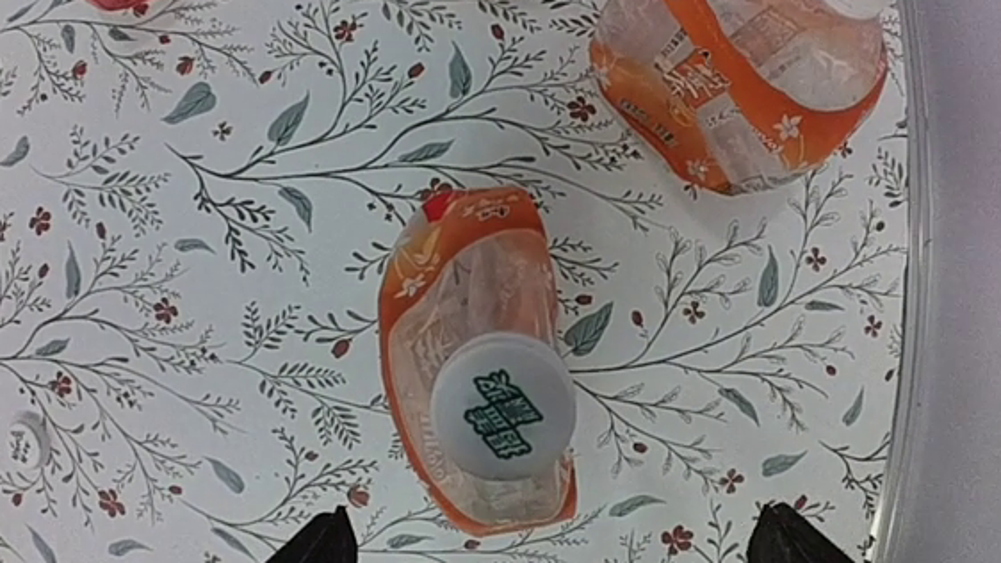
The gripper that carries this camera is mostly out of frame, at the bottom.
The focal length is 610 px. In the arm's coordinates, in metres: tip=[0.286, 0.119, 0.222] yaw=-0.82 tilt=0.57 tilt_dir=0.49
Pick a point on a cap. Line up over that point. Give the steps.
Cap: pixel (503, 401)
Spot straight below the gripper: (482, 383)
Error right in the picture ≈ -0.006 m (measured in the arm's xy plane; from this camera angle, the point appears right of the landing spot)
Error up in the picture ≈ 0.022 m (measured in the arm's xy plane; from this camera angle, the point appears below the landing spot)
Picture right, in the arm's axes = (cos(yaw), sin(yaw)) = (cos(-0.82), sin(-0.82)) = (0.682, -0.731)
Picture up, in the arm's axes = (-sin(yaw), cos(yaw)) = (0.731, 0.682)
Move = error right * picture right + error up * picture up = -0.006 * (0.682, -0.731) + 0.022 * (0.731, 0.682) = (0.012, 0.019) m
New position = tip + move = (0.286, 0.119) + (0.012, 0.019) = (0.298, 0.138) m
Distance to move = sqrt(0.012^2 + 0.019^2) = 0.022 m
Already lined up (within 0.02 m)? 0.022 >= 0.02, so no
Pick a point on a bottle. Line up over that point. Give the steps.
Bottle: pixel (738, 50)
Spot straight below the gripper: (482, 383)
Error right in the picture ≈ 0.077 m
Error up in the picture ≈ 0.121 m
Picture right, in the arm's axes = (cos(yaw), sin(yaw)) = (cos(-0.82), sin(-0.82)) = (0.682, -0.731)
Picture up, in the arm's axes = (-sin(yaw), cos(yaw)) = (0.731, 0.682)
Move = error right * picture right + error up * picture up = 0.077 * (0.682, -0.731) + 0.121 * (0.731, 0.682) = (0.141, 0.026) m
New position = tip + move = (0.286, 0.119) + (0.141, 0.026) = (0.427, 0.145) m
Distance to move = sqrt(0.141^2 + 0.026^2) = 0.143 m
Already lined up (within 0.02 m)? 0.143 >= 0.02, so no
